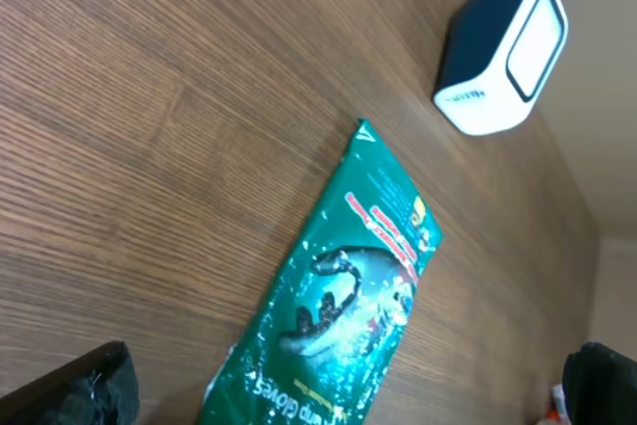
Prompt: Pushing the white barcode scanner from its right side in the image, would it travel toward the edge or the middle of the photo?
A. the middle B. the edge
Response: A

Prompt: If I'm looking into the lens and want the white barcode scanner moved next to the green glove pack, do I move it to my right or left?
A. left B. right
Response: B

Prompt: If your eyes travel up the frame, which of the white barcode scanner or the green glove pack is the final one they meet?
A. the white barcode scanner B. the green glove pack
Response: A

